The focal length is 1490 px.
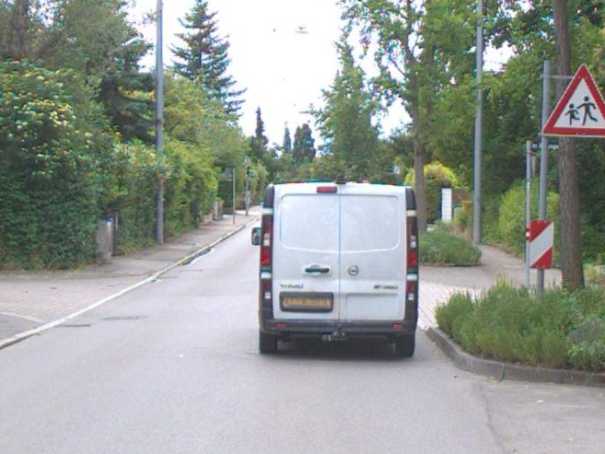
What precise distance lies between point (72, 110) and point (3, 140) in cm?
172

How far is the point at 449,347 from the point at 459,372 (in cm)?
288

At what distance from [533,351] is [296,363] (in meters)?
2.73

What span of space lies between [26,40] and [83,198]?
4132mm

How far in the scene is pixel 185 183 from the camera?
6165cm

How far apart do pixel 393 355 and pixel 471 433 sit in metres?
6.27

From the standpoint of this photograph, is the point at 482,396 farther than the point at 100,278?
No

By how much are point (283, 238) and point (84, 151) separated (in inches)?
813

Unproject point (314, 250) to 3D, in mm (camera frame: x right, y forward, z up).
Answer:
(133, 16340, -241)

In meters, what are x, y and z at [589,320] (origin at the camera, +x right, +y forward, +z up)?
(2.98, 15.31, -0.92)

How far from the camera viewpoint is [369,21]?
140 feet

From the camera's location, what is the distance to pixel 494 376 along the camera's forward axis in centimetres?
1514

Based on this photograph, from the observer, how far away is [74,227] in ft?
121

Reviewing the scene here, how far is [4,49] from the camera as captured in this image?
37604 millimetres

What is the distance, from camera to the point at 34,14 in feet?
120

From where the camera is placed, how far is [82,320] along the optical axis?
23.6 meters

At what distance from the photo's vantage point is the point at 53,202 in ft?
117

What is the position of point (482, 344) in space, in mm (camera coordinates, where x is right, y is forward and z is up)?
(1968, 16190, -1232)

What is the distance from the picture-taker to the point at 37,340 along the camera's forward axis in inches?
795
